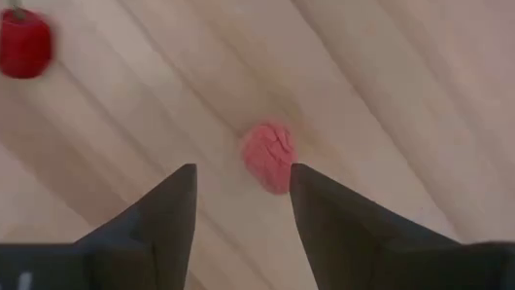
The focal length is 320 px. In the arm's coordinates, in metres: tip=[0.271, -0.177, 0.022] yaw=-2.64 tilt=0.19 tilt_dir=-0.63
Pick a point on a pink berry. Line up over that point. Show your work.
Pink berry: at (269, 157)
Where the gripper would land: (247, 145)
Error right in the picture ≈ 0.010 m
Error up in the picture ≈ -0.005 m
Picture right, in the arm's axes = (cos(yaw), sin(yaw)) = (cos(-2.64), sin(-2.64)) = (-0.877, -0.481)
Picture up, in the arm's axes = (-sin(yaw), cos(yaw)) = (0.481, -0.877)
Move = error right × picture right + error up × picture up = 0.010 × (-0.877, -0.481) + (-0.005) × (0.481, -0.877) = (-0.011, 0.000) m
Goal = tip + move = (0.271, -0.177) + (-0.011, 0.000) = (0.260, -0.177) m
Length of the move = √((-0.011)² + 0.000²) = 0.011 m
Already lined up (within 0.02 m)? 0.011 < 0.02, so yes
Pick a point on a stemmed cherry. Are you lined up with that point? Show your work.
Stemmed cherry: at (24, 42)
Where the gripper would land: (247, 145)
Error right in the picture ≈ -0.093 m
Error up in the picture ≈ 0.045 m
Picture right, in the arm's axes = (cos(yaw), sin(yaw)) = (cos(-2.64), sin(-2.64)) = (-0.877, -0.481)
Picture up, in the arm's axes = (-sin(yaw), cos(yaw)) = (0.481, -0.877)
Move = error right × picture right + error up × picture up = -0.093 × (-0.877, -0.481) + 0.045 × (0.481, -0.877) = (0.103, 0.005) m
Goal = tip + move = (0.271, -0.177) + (0.103, 0.005) = (0.374, -0.172) m
Length of the move = √(0.103² + 0.005²) = 0.103 m
Lined up (within 0.02 m)? 0.103 ≥ 0.02, so no
